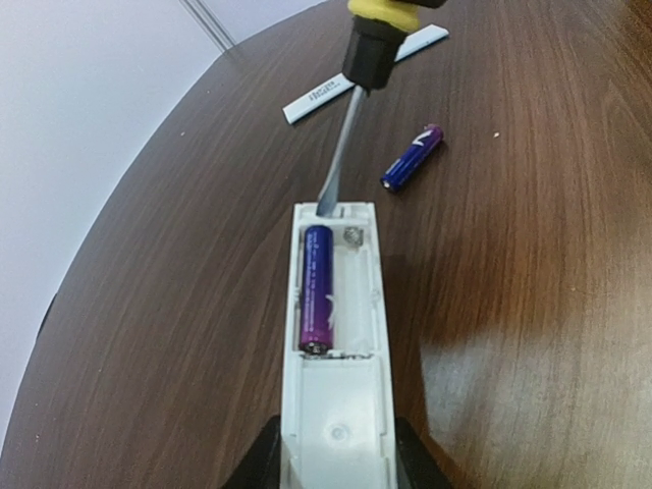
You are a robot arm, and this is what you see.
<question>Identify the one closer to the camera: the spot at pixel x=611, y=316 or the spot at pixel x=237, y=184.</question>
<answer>the spot at pixel x=611, y=316</answer>
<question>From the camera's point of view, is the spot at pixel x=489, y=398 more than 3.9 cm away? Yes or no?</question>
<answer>yes</answer>
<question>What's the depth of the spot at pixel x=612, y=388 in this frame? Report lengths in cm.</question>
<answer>Somewhere near 7.6 cm.</answer>
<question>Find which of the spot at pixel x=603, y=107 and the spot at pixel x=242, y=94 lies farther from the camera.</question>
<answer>Probably the spot at pixel x=242, y=94.</answer>
